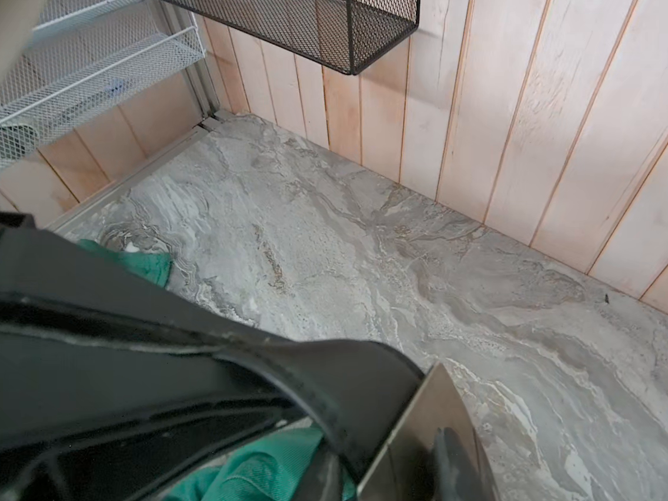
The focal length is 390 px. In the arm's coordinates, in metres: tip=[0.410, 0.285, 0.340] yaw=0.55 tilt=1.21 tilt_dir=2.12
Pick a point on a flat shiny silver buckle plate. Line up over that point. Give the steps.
Flat shiny silver buckle plate: at (415, 446)
Spot straight below the gripper: (394, 453)
Offset right in the image ≈ 0.005 m
Offset up in the image ≈ 0.000 m
Image right, in the arm's axes = (cos(yaw), sin(yaw)) = (cos(0.55), sin(0.55)) = (0.853, 0.523)
Image up, in the arm's axes = (-sin(yaw), cos(yaw)) = (-0.523, 0.853)
Move = offset right * image right + offset up * image up = 0.005 * (0.853, 0.523) + 0.000 * (-0.523, 0.853) = (0.004, 0.003) m
New position = tip + move = (0.410, 0.285) + (0.004, 0.003) = (0.414, 0.288) m
Length of the move = sqrt(0.004^2 + 0.003^2) = 0.005 m
Lined up already (within 0.02 m)? 0.005 < 0.02, so yes
